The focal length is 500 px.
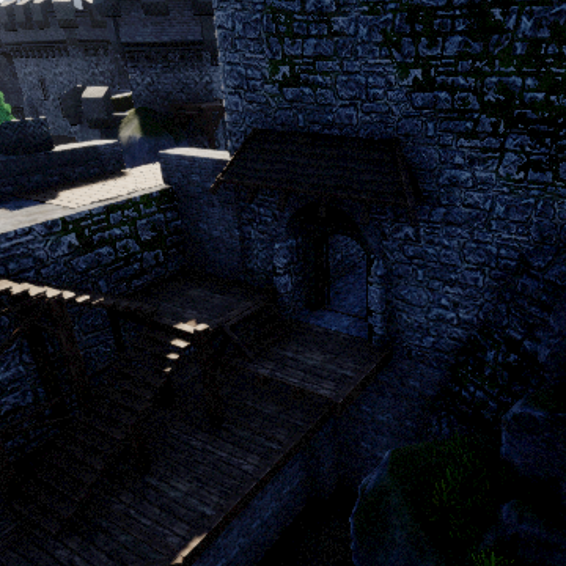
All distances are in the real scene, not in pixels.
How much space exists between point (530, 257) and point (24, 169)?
48.7ft

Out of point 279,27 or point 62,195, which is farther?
point 62,195

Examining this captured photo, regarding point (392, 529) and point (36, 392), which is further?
point (36, 392)

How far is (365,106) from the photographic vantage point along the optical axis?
1208cm

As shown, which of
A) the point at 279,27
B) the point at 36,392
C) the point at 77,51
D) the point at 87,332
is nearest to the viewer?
the point at 279,27

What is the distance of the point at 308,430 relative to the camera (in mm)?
14356

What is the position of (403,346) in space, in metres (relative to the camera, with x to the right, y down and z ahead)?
(3.44, 1.83, 13.78)

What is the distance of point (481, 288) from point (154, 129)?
2462cm

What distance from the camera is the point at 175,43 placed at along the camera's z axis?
3116cm

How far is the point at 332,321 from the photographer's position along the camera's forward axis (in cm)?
1553

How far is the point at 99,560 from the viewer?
11028 millimetres

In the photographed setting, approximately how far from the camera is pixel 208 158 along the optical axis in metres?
15.6

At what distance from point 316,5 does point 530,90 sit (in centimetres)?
524

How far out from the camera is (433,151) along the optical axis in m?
11.4

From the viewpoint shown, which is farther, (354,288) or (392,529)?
(354,288)

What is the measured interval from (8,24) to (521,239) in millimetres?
52695

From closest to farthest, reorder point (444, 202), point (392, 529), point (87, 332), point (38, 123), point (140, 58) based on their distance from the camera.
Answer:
point (392, 529), point (444, 202), point (87, 332), point (38, 123), point (140, 58)

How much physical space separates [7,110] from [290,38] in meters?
28.8

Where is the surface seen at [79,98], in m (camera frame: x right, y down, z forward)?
(-12.76, -11.63, 35.18)

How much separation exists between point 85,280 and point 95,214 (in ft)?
6.11

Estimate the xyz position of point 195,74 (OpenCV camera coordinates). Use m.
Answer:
(-4.96, -12.29, 32.15)

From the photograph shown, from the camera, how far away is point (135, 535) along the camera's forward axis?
1150 centimetres

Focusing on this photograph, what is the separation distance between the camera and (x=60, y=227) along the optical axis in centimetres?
1410
